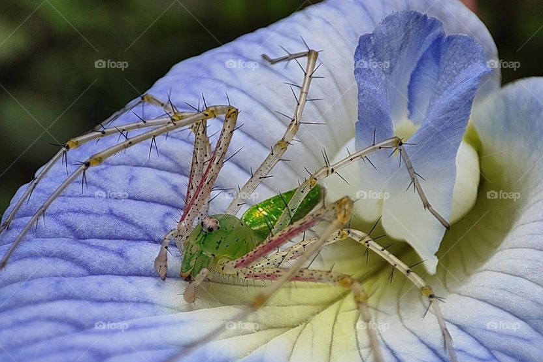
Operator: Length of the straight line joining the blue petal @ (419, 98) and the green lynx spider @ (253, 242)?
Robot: 17 mm.
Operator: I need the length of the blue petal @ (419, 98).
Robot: 18 mm.
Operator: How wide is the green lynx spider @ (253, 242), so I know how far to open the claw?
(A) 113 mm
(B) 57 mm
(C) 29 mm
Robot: C
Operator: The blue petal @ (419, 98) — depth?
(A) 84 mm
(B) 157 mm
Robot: A
